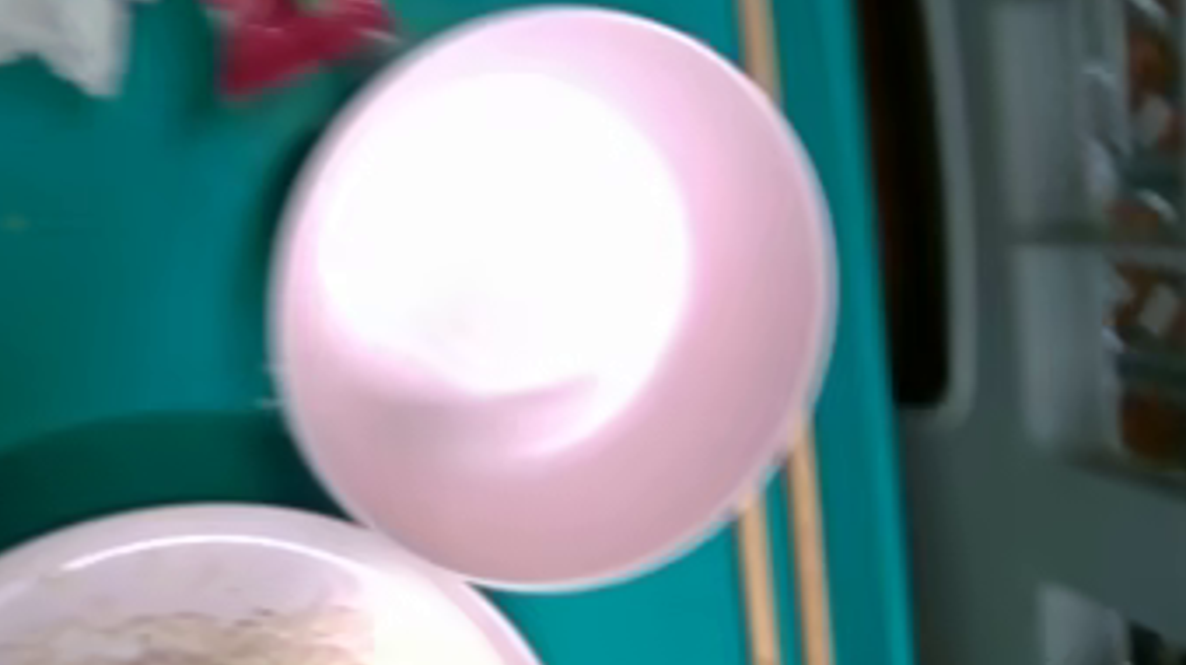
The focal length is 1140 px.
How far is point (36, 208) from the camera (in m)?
0.244
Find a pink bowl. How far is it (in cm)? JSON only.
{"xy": [551, 285], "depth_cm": 27.3}
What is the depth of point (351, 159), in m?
0.237
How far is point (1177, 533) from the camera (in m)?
0.234
